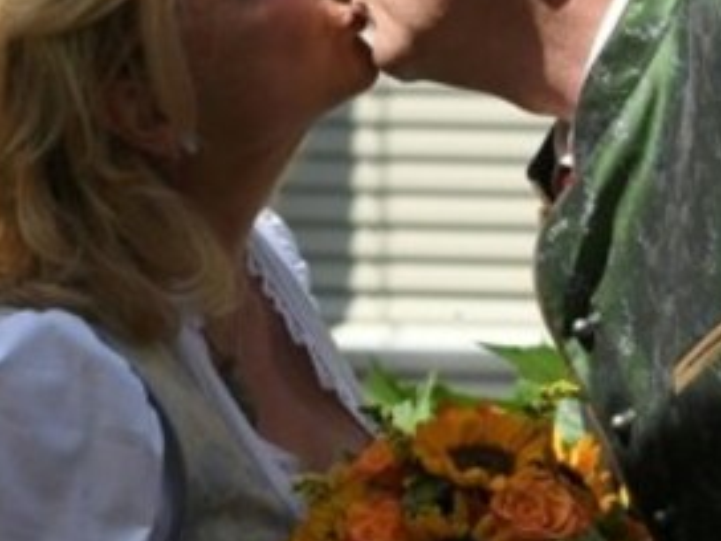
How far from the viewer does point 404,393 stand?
337 inches

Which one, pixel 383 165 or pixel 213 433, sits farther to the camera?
pixel 383 165

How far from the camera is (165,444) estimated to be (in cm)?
606

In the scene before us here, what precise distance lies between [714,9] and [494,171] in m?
8.95

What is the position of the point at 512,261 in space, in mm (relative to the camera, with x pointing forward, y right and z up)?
(14886, 257, 16)

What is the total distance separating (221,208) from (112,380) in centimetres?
64

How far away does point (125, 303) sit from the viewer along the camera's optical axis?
6176 millimetres

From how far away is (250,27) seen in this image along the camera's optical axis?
6.48 m

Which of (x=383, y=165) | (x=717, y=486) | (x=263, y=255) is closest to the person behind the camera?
(x=717, y=486)

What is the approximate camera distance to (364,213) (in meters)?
14.8

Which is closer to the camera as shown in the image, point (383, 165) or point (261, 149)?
point (261, 149)

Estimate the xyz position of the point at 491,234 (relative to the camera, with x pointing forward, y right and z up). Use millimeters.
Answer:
(14887, 221, 60)

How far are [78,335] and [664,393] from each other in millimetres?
407

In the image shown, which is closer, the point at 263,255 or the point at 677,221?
the point at 677,221

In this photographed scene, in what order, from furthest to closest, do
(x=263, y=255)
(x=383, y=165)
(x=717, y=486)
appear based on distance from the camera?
(x=383, y=165), (x=263, y=255), (x=717, y=486)

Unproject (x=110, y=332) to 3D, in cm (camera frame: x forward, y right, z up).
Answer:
(614, -17, -4)

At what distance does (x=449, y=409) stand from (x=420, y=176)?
27.6ft

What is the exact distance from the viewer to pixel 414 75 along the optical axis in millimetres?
6655

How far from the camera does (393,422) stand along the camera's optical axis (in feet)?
24.8

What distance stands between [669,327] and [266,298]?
107 centimetres

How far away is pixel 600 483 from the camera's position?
6346 millimetres

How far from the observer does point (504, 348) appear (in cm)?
828

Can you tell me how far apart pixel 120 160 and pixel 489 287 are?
8.57 meters
